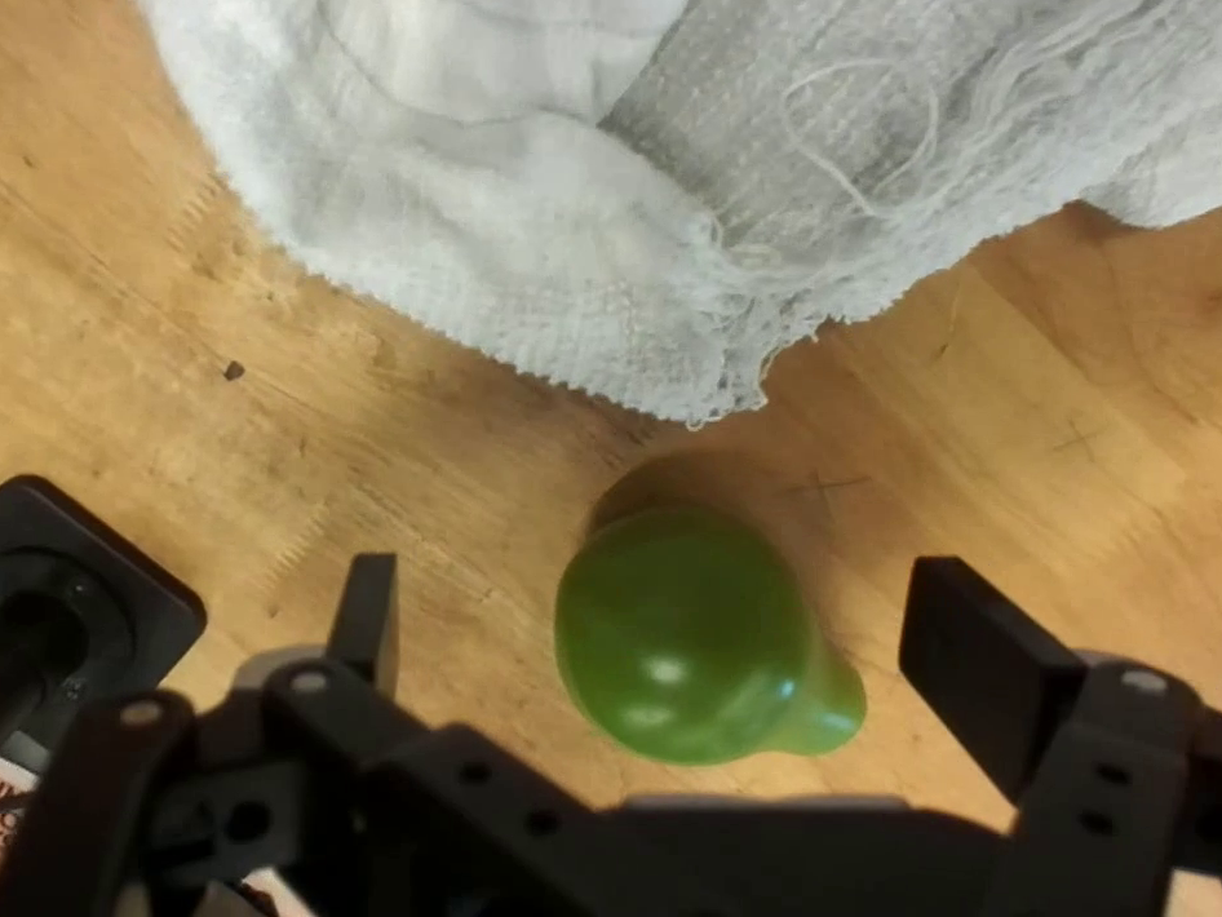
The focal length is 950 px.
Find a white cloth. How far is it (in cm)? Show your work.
Location: (611, 208)
Opposite edges: (248, 204), (1216, 204)
Size in pixels = 1216 - 248 = 968 px
True size: about 20.4 cm
Distance from the camera = focal length * true size / size in pixels = 950 * 20.4 / 968 = 20.0 cm
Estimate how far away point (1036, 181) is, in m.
0.181
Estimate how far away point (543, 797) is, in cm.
8.8
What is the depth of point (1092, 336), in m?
0.235
